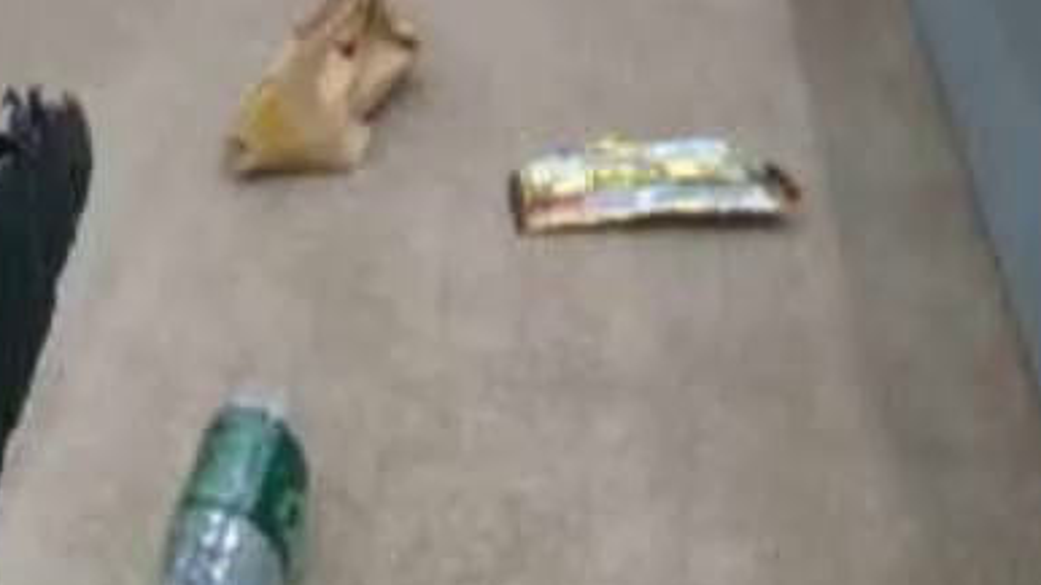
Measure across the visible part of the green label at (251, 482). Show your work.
Real size ≈ 5.4 cm
Endpoints: (196, 463), (305, 502)
Size in the image = √((305 − 196)² + (502 − 463)²) = 116 px
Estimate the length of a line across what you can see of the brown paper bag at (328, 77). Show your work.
Real size ≈ 7.8 cm
Endpoints: (285, 46), (376, 112)
Size in the image = √((376 − 285)² + (112 − 46)²) = 112 px
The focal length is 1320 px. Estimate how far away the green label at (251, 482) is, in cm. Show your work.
Depth = focal length × real size ÷ size in the image = 1320 × 5.4 ÷ 116 = 61.4 cm
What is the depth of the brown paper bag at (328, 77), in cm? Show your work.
Depth = focal length × real size ÷ size in the image = 1320 × 7.8 ÷ 112 = 91.9 cm
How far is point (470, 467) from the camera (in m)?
0.741
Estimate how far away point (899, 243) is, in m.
0.948
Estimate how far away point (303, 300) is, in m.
0.832
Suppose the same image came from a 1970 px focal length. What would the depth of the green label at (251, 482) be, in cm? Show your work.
Depth = focal length × real size ÷ size in the image = 1970 × 5.4 ÷ 116 = 91.7 cm
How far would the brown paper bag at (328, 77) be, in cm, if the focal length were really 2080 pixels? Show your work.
Depth = focal length × real size ÷ size in the image = 2080 × 7.8 ÷ 112 = 144.9 cm
